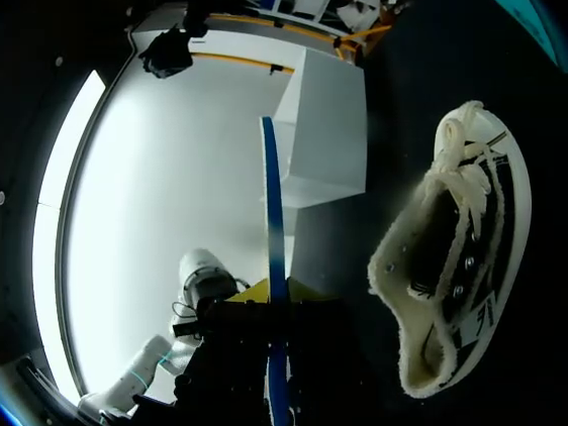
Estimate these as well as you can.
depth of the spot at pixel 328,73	353 millimetres
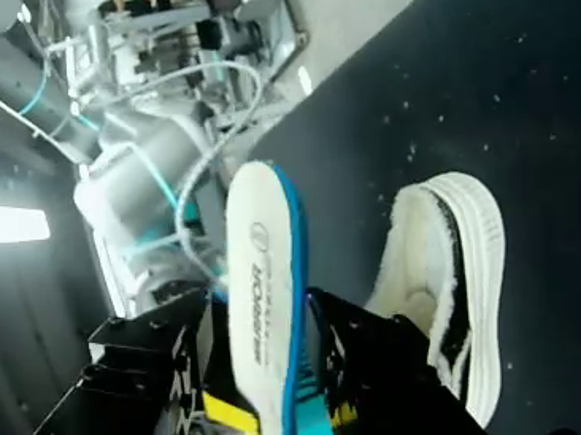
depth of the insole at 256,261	141 millimetres
